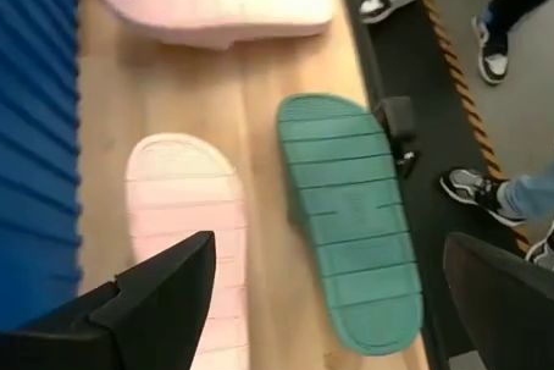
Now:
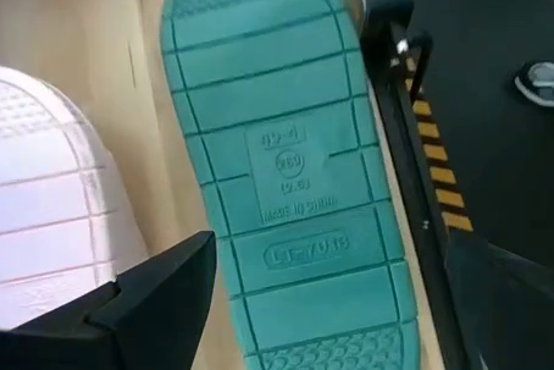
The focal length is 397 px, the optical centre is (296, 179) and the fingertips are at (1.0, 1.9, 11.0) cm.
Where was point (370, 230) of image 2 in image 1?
[397, 246]
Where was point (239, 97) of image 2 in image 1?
[328, 171]
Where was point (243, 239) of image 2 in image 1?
[333, 246]
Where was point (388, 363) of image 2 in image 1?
[406, 316]
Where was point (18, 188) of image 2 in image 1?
[196, 208]
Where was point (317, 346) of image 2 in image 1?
[371, 304]
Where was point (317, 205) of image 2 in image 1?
[371, 231]
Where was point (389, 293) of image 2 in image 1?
[406, 279]
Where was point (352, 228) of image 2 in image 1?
[388, 245]
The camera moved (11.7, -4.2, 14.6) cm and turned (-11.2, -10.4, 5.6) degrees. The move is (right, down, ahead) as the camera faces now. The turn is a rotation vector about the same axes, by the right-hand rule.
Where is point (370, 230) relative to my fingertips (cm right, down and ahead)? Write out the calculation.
In image 1: (397, 246)
Lens distortion: small
Corrected for the turn = (397, 246) rotated by (11.2, 10.4, -5.6) degrees = (479, 155)
Parallax in x = 479 - 370 = 109 px
Pixels from centre = 479 - 296 = 183 px
Depth = (focal length * move right - pixels from centre * move ahead) / parallax = (397 * 11.7 - 183 * 14.6) / 109 = (4644.9 - 2671.8) / 109 = 1973.1 / 109 = 18.1 cm
Right of the camera = (x - centre x) * depth / focal length = (370 - 296) * 18.1 / 397 = 3.4 cm
Down from the camera = (y - centre y) * depth / focal length = (230 - 179) * 18.1 / 397 = 2.3 cm
Offset = (right, down, depth) - fingertips = (3.4, 2.3, 18.1) - (1.0, 1.9, 11.0) = (2.4, 0.4, 7.1) cm
Is that point where the fingertips would close? no
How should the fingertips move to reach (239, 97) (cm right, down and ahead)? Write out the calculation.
In image 1: (328, 171)
Lens distortion: small
Corrected for the turn = (328, 171) rotated by (11.2, 10.4, -5.6) degrees = (399, 83)
Parallax in x = 399 - 239 = 160 px
Pixels from centre = 399 - 296 = 103 px
Depth = (focal length * move right - pixels from centre * move ahead) / parallax = (397 * 11.7 - 103 * 14.6) / 160 = (4644.9 - 1503.8) / 160 = 3141.1 / 160 = 19.6 cm
Right of the camera = (x - centre x) * depth / focal length = (239 - 296) * 19.6 / 397 = -2.8 cm
Down from the camera = (y - centre y) * depth / focal length = (97 - 179) * 19.6 / 397 = -4.0 cm
Offset = (right, down, depth) - fingertips = (-2.8, -4.0, 19.6) - (1.0, 1.9, 11.0) = (-3.8, -5.9, 8.6) cm
Is that point where the fingertips would close? no
